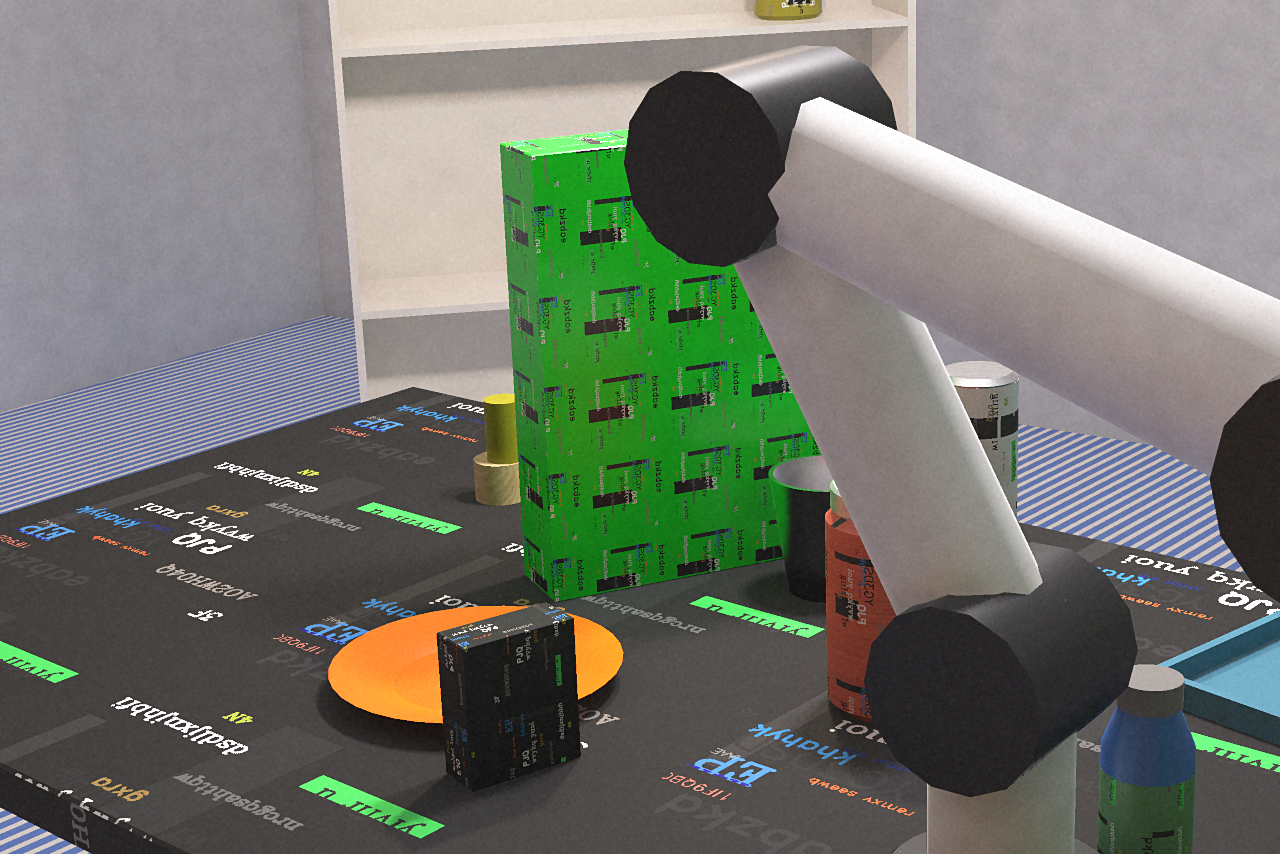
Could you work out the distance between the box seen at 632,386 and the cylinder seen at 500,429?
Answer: approx 0.22 m
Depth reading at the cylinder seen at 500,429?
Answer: About 1.54 m from the camera.
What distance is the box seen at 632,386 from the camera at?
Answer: Close to 1.35 m.
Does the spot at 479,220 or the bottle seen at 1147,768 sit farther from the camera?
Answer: The spot at 479,220 is further.
